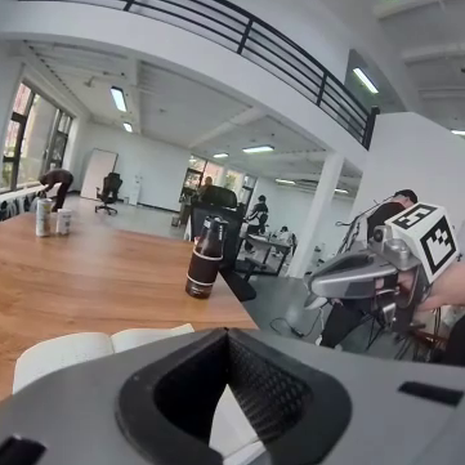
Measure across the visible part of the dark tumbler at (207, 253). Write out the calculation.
Real size ≈ 24.4 cm
Edges: (197, 296), (216, 218)
Size in pixels = √((216 − 197)² + (296 − 218)²) = 80 px
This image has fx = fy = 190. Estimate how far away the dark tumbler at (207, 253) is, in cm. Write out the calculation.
Depth = focal length × real size / size in pixels = 190 × 24.4 / 80 = 58.0 cm
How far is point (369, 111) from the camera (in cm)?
321.2
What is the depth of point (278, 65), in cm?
228.1
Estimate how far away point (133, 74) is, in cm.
230.3
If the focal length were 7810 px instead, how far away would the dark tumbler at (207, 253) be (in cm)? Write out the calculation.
Depth = focal length × real size / size in pixels = 7810 × 24.4 / 80 = 2382.1 cm
